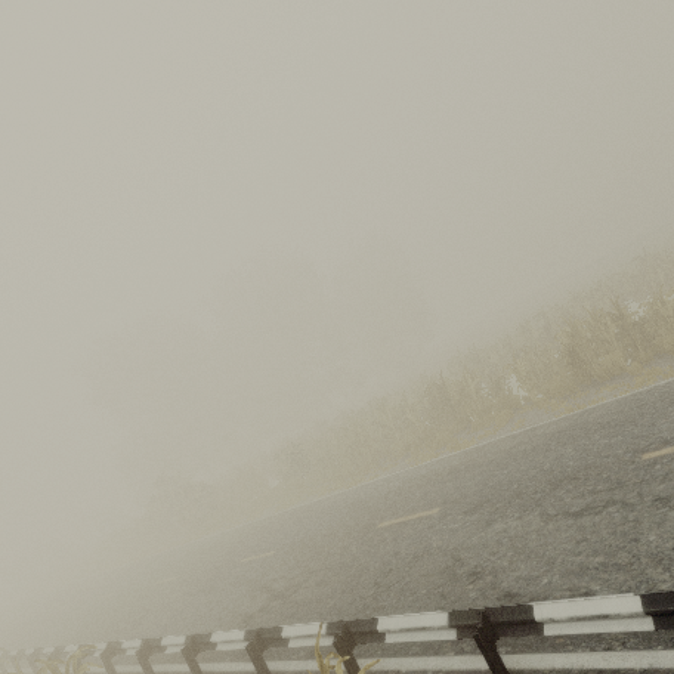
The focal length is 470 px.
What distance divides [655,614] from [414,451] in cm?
1279

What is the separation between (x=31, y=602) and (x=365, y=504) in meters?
35.0

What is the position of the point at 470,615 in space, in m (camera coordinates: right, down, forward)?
(1.38, 2.82, 4.88)

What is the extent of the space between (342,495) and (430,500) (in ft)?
19.0

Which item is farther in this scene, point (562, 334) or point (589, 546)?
point (562, 334)

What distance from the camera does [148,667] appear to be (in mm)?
9850

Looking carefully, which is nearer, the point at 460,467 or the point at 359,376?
the point at 460,467

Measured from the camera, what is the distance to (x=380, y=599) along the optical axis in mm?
7740

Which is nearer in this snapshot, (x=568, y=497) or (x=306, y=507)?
(x=568, y=497)

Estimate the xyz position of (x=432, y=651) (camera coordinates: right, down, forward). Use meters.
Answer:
(1.19, 3.81, 5.91)

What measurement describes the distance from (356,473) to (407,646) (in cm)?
1228

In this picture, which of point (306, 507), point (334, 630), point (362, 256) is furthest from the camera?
point (362, 256)

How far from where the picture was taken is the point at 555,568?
5878 mm

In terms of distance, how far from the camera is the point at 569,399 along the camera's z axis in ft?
41.5

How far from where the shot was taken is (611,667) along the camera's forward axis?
426 centimetres

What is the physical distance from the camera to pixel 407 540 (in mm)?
9189

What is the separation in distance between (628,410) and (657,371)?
2398mm

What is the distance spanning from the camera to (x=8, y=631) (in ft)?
91.9

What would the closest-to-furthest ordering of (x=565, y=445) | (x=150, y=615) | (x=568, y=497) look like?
(x=568, y=497), (x=565, y=445), (x=150, y=615)

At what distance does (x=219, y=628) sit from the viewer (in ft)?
34.8
